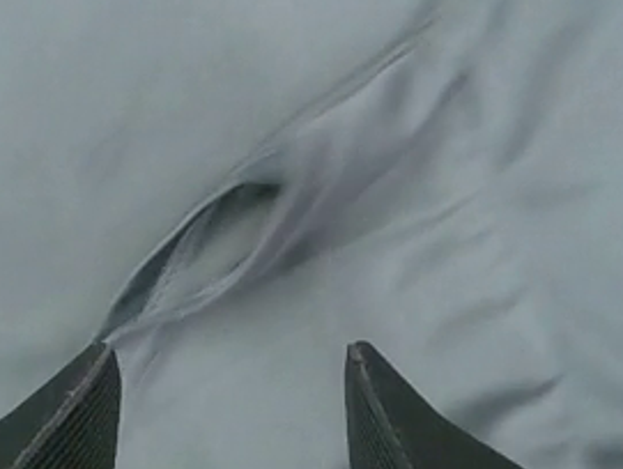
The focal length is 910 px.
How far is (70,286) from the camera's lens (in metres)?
0.26

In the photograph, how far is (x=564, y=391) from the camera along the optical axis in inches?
10.11

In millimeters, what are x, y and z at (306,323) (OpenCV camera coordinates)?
(-2, 25, 257)

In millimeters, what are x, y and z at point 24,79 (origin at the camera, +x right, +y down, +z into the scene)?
(-83, -45, 256)

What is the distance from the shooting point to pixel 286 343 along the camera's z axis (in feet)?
0.84

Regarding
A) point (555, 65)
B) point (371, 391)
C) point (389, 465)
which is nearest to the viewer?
point (389, 465)

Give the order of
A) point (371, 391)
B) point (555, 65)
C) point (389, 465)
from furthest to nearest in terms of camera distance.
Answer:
point (555, 65) → point (371, 391) → point (389, 465)

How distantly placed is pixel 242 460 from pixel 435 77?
0.400 feet

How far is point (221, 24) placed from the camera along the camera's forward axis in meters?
0.26

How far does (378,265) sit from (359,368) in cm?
12.6

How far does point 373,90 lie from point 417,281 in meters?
0.06

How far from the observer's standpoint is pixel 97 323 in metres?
0.26

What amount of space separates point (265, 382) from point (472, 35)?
4.47 inches

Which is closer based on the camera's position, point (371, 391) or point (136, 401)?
point (371, 391)

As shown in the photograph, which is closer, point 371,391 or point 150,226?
point 371,391

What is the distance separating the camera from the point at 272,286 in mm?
257

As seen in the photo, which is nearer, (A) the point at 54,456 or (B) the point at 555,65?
(A) the point at 54,456

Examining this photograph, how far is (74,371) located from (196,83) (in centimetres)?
14.1

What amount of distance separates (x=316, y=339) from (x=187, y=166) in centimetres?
6.1

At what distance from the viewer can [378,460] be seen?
105 millimetres

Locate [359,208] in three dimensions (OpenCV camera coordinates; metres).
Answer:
(0.013, -0.007, 0.256)

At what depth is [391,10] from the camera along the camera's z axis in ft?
0.83

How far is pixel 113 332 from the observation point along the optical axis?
258 millimetres
